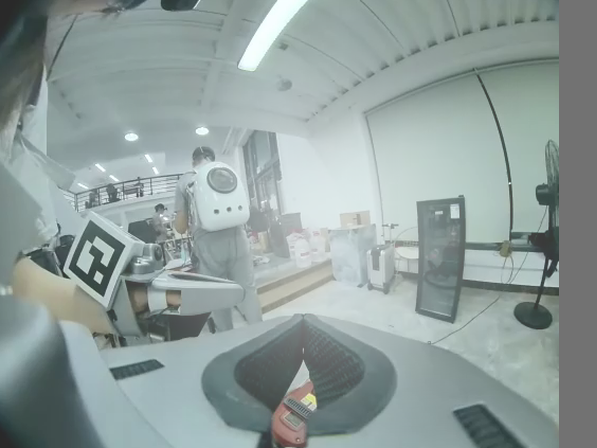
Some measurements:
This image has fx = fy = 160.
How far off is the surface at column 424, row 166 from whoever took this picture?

around 5.0 ft

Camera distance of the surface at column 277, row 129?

around 9.0 ft

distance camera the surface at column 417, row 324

around 3.0 ft

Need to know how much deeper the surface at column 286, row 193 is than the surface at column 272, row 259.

around 3.2 ft

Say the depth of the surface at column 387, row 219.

around 7.0 ft

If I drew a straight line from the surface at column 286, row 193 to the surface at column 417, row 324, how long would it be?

around 12.4 ft

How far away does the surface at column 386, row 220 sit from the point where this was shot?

around 7.0 ft

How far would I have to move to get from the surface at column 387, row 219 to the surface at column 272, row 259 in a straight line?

around 7.4 ft

